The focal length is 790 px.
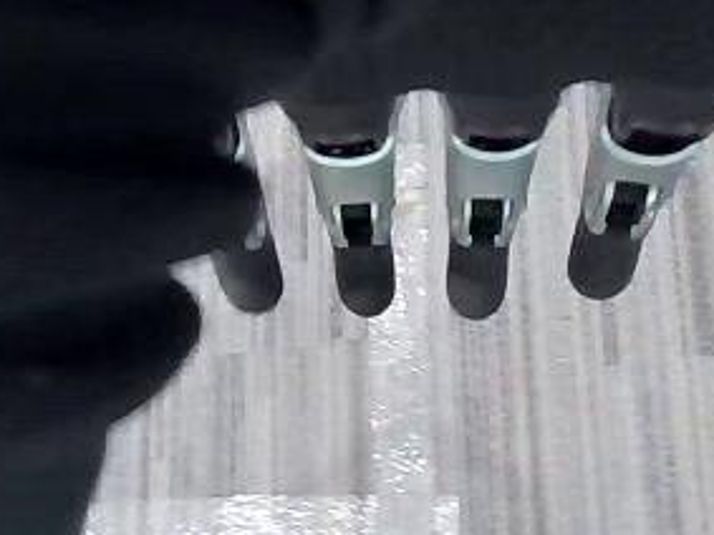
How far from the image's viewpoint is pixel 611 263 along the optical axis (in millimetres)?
178

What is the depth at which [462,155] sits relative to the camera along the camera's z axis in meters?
0.156

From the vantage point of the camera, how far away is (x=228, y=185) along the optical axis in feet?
0.238

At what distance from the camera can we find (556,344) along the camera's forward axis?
0.621m

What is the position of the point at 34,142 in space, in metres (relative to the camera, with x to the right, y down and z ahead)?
(-0.022, -0.008, 0.057)

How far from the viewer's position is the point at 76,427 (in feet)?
0.225

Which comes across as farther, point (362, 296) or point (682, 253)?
point (682, 253)

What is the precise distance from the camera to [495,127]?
0.139 meters

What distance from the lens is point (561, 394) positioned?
609 millimetres

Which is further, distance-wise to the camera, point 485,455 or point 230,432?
point 230,432

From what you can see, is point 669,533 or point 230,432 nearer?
point 669,533

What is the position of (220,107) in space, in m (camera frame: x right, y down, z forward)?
(-0.011, -0.013, 0.067)

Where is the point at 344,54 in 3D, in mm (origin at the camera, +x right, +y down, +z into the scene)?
(-1, -22, 86)

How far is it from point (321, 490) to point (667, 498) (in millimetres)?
280

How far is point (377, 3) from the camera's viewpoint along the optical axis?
0.255ft

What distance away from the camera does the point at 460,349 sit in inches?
25.61

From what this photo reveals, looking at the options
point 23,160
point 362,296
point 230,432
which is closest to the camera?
point 23,160

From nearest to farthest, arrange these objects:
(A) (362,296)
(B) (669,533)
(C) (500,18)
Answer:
(C) (500,18) → (A) (362,296) → (B) (669,533)

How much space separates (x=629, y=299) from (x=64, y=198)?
1.967 feet

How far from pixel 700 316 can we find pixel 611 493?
147 millimetres

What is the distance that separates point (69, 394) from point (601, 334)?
1.927 ft

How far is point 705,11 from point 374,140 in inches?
2.18

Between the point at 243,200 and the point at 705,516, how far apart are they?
1.881 feet
